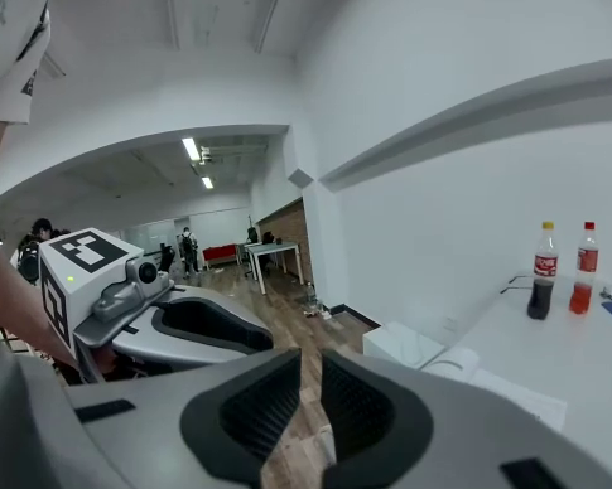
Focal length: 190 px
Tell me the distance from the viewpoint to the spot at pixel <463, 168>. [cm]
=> The spot at pixel <463, 168> sits about 76.3cm away.
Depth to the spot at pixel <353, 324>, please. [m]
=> Roughly 1.825m from the viewpoint.
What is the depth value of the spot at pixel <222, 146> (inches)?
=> Close to 127.8in.
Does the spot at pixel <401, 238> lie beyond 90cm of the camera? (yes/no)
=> yes
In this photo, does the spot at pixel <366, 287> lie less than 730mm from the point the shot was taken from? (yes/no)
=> no
